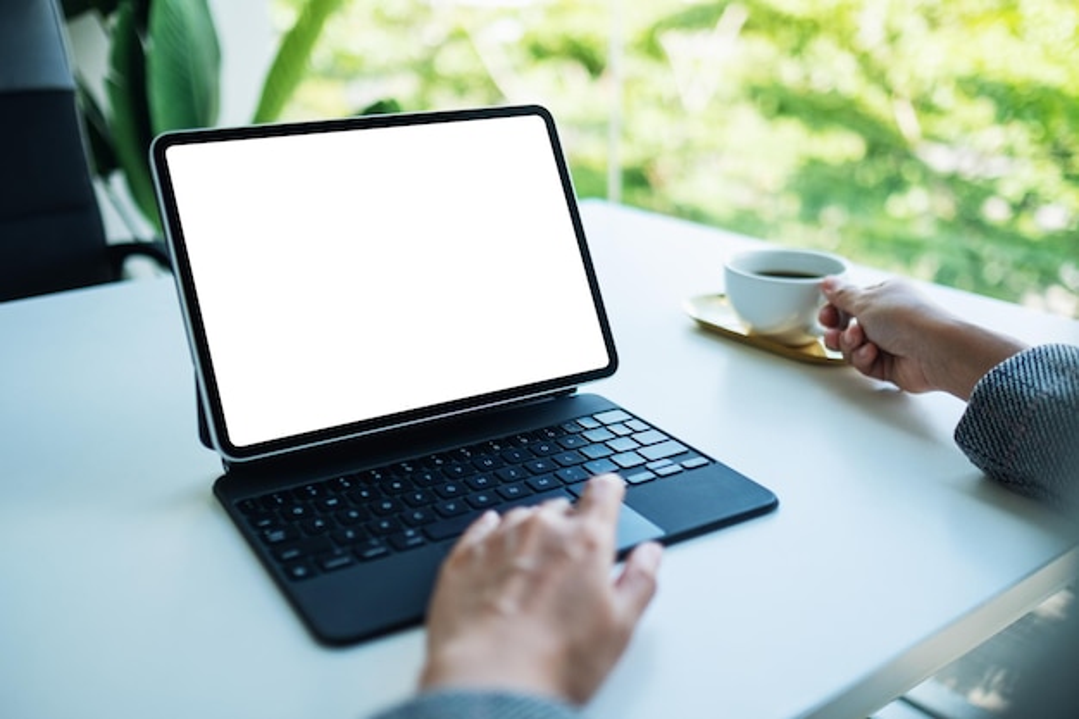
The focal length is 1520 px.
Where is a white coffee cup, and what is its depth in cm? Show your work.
Position in the image: (779, 292)
Endpoints: (728, 288), (843, 273)
Apparent size = √((843 - 728)² + (288 - 273)²) = 116 px
Actual size ≈ 8.1 cm
Distance = focal length · actual size / apparent size = 1520 · 8.1 / 116 = 106.1 cm
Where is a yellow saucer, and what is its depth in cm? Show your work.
Position in the image: (738, 331)
Endpoints: (685, 304), (843, 362)
Apparent size = √((843 - 685)² + (362 - 304)²) = 168 px
Actual size ≈ 12.3 cm
Distance = focal length · actual size / apparent size = 1520 · 12.3 / 168 = 111.3 cm
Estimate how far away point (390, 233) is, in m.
0.903
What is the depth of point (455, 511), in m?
0.809
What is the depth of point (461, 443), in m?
0.885
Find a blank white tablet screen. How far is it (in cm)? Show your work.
Position in the image: (383, 271)
Endpoints: (193, 278), (583, 264)
Apparent size = √((583 - 193)² + (278 - 264)²) = 390 px
Actual size ≈ 22.9 cm
Distance = focal length · actual size / apparent size = 1520 · 22.9 / 390 = 89.3 cm
